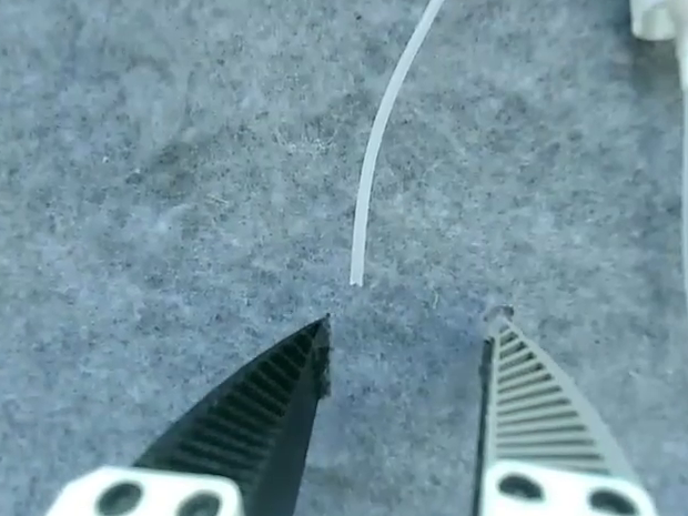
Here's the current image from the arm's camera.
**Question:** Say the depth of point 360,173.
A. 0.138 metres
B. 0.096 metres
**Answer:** A. 0.138 metres

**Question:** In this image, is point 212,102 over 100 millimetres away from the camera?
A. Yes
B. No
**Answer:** A. Yes

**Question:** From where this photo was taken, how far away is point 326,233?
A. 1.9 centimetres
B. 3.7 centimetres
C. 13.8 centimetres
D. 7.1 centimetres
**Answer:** C. 13.8 centimetres

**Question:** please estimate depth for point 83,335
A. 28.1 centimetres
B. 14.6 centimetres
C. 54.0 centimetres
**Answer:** B. 14.6 centimetres

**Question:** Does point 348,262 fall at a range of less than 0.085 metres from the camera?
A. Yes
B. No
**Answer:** B. No

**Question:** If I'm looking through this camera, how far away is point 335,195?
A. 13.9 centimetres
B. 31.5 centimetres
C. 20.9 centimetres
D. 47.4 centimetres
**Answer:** A. 13.9 centimetres

